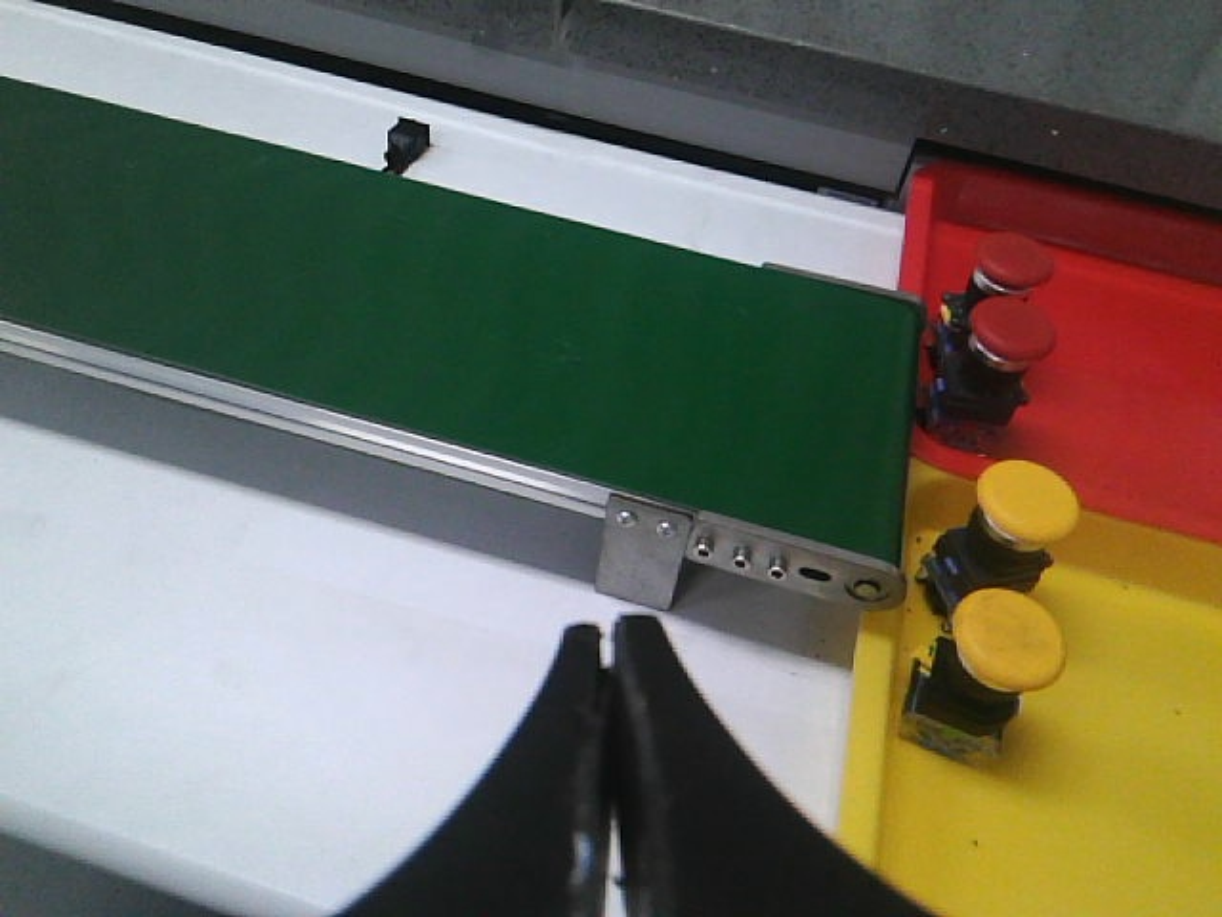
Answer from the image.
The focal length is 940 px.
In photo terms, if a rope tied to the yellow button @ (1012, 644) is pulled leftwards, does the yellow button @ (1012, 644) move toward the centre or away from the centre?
Toward the centre.

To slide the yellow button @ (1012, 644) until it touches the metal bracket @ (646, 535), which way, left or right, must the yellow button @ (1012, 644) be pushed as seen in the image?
Left.

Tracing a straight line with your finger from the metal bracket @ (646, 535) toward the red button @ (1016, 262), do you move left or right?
Right.

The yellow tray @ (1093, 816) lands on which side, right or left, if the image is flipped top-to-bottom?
Right.

